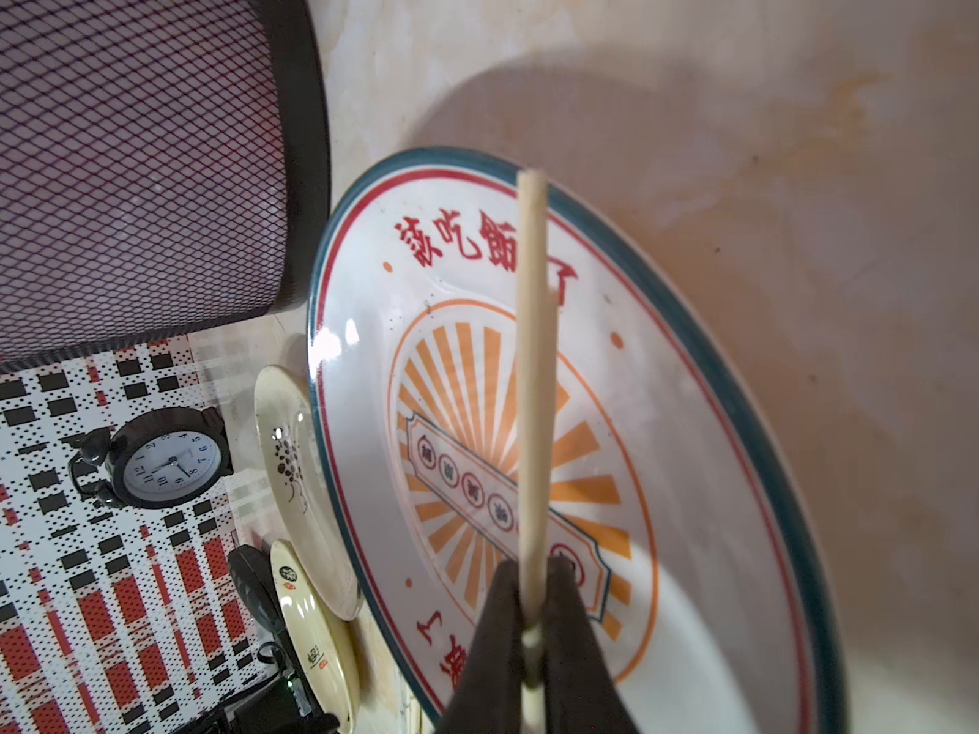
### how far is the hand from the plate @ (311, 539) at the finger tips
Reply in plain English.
The Euclidean distance from the gripper fingertips to the plate @ (311, 539) is 27.0 cm.

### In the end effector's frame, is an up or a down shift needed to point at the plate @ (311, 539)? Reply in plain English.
In the tool frame, the vertical direction toward the plate @ (311, 539) is down.

